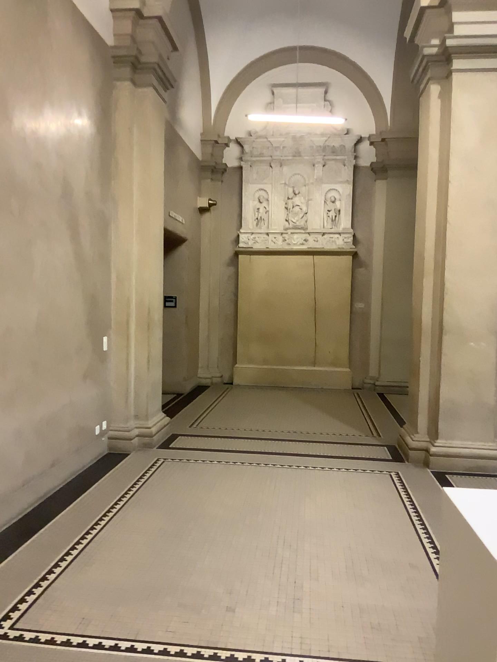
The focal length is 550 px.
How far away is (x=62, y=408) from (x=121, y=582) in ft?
6.75

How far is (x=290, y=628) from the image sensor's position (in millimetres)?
2732

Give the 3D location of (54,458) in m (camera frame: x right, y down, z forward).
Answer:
(-1.64, 1.14, 4.68)

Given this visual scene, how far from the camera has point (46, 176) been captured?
14.5ft

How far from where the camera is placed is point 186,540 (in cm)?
364

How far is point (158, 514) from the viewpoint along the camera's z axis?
4.05m

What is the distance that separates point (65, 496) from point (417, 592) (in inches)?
107

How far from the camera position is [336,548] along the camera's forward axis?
3596 millimetres

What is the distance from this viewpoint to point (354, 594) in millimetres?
3043

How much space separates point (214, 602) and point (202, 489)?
168 centimetres

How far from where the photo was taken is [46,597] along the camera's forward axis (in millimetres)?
2957

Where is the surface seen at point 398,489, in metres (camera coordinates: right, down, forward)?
(1.31, 1.43, 4.75)

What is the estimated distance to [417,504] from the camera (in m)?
4.37

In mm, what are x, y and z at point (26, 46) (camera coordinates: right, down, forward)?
(-1621, -2030, 4023)

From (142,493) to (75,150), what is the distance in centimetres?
309

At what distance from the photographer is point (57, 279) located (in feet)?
15.2
